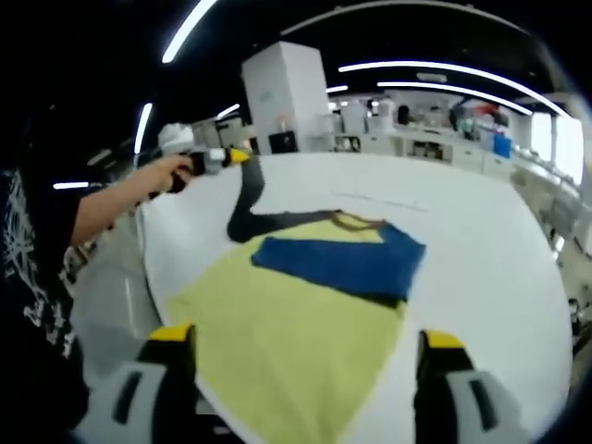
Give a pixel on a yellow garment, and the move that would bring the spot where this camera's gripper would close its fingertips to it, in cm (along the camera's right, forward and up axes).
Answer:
(287, 324), offset (-3.4, 12.5, -6.3)

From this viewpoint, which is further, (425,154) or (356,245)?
(425,154)

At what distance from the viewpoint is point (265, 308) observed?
0.922 feet

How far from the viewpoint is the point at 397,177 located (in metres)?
0.663

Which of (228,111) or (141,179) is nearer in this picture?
(141,179)

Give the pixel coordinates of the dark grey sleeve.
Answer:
(248, 205)

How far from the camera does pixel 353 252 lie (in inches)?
13.71

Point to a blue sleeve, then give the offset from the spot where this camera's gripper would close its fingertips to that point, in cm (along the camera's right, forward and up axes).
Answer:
(342, 264), offset (5.6, 20.0, 1.3)

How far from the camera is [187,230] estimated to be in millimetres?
579

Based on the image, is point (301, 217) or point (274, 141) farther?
point (274, 141)

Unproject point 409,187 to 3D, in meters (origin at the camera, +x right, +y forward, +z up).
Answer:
(0.356, 0.571, 0.176)

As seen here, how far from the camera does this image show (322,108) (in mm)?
2837

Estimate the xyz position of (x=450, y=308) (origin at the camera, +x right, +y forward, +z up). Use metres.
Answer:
(0.214, 0.212, -0.101)

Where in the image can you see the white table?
[481, 240]

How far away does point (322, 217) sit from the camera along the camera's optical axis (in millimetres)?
474

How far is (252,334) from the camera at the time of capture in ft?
0.803

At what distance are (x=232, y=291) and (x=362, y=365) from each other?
0.242 metres

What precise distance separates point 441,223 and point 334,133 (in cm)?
249.7

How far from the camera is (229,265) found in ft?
1.261

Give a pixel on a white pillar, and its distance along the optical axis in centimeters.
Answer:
[287,92], 230.2 centimeters

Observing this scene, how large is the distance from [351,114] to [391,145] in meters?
0.671

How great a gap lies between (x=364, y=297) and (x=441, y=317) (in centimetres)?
12.2
